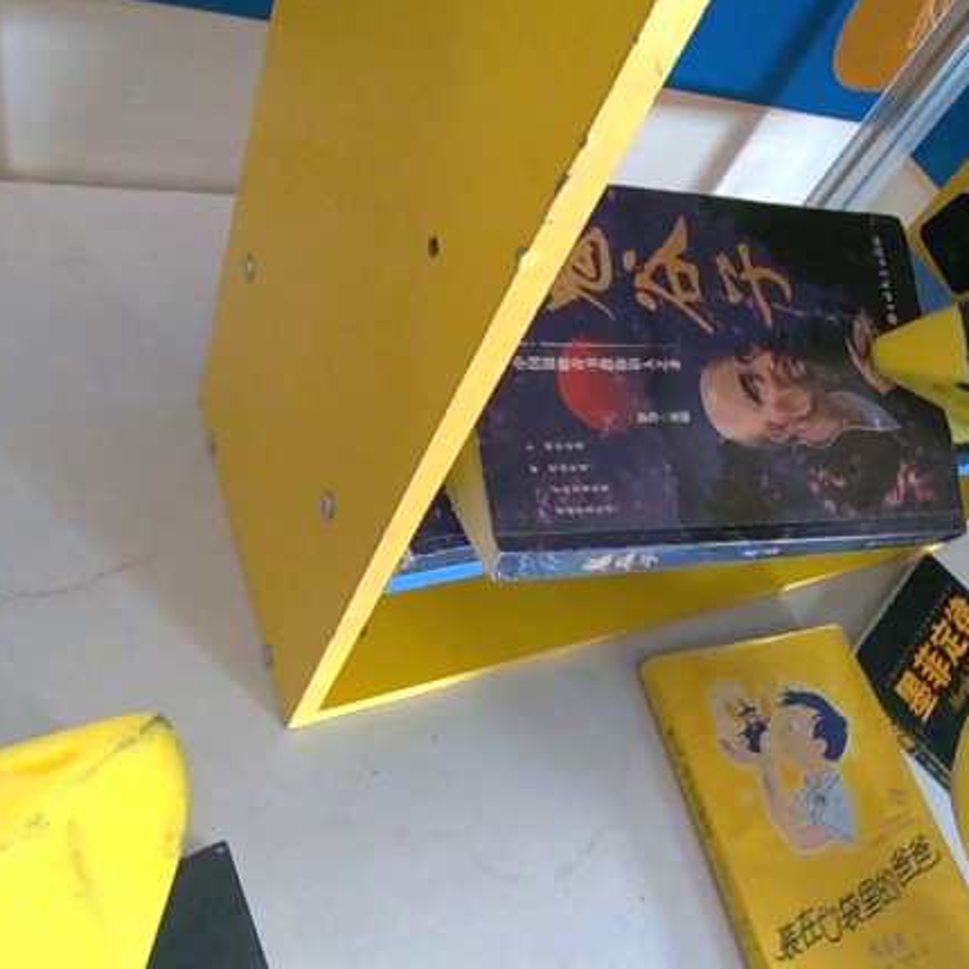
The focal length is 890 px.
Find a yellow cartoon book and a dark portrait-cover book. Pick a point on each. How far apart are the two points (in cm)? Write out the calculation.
Yellow cartoon book: pixel (837, 873), depth: about 46.6 cm
Dark portrait-cover book: pixel (692, 406), depth: about 33.6 cm
Difference in the image plane: about 26.3 cm
Depth difference = 46.6 - 33.6 = 13.0 cm
Straight-line distance = sqrt(difference in the image plane^2 + depth difference^2) = sqrt(26.3^2 + 13.0^2) = 29.3 cm
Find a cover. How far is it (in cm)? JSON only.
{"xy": [938, 654], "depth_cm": 59.8}
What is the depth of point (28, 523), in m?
0.423
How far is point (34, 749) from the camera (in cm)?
8.2
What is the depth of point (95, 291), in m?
0.521
